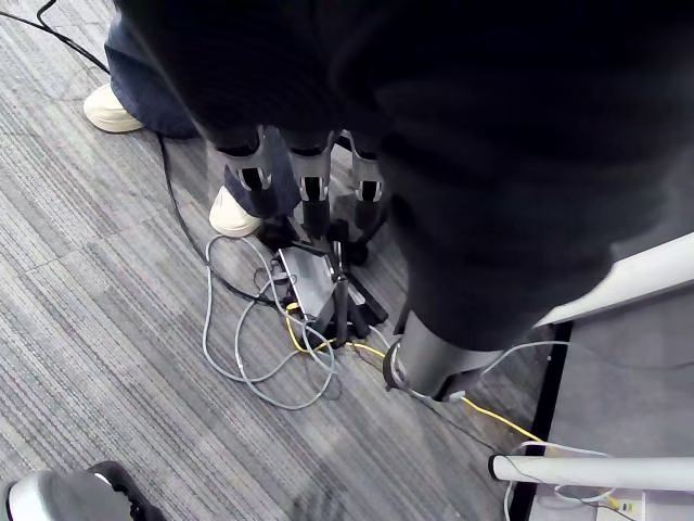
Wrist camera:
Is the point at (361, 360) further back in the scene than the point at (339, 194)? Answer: nope
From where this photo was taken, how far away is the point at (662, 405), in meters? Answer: 0.764 meters
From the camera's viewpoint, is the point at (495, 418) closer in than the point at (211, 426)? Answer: nope
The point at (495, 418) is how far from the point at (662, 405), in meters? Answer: 0.374 meters
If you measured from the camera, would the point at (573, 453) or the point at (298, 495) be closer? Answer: the point at (298, 495)
